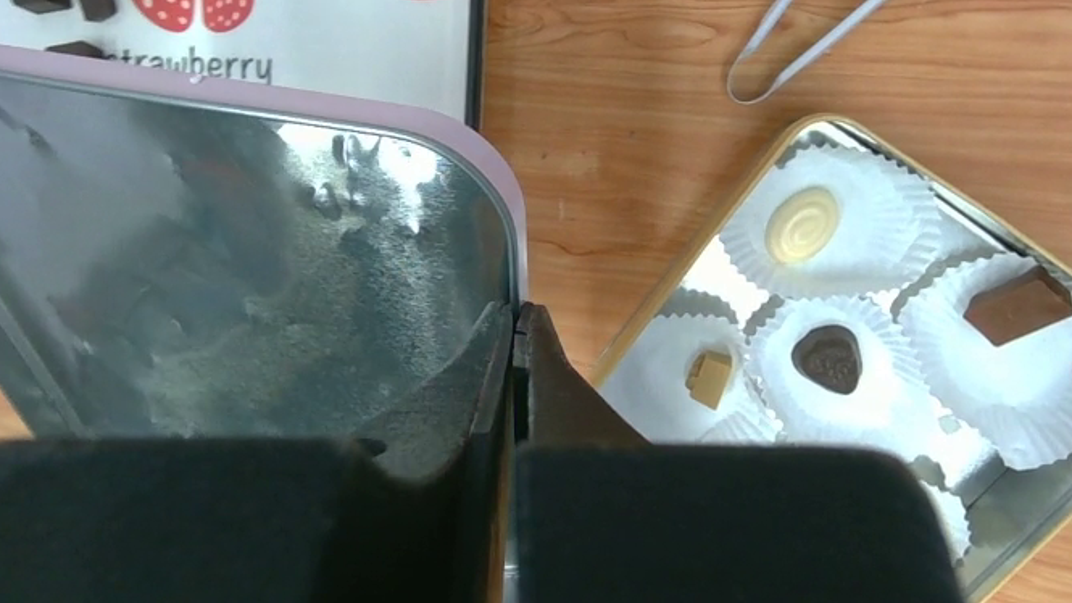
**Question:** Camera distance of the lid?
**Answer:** 16.8 cm

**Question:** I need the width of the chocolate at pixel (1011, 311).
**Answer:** 2.4 cm

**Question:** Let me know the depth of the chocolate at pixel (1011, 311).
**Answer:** 29.6 cm

